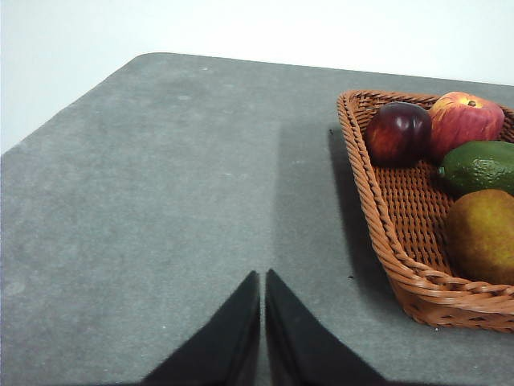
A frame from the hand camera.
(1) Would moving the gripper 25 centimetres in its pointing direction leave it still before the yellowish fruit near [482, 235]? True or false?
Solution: False.
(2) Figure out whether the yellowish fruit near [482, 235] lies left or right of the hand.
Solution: Right.
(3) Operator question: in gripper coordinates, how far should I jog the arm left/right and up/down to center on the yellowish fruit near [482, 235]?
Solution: 14.9 centimetres to the right and 4.4 centimetres down.
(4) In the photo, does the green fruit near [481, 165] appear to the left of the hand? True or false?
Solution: False.
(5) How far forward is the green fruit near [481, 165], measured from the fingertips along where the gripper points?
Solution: 19.4 centimetres.
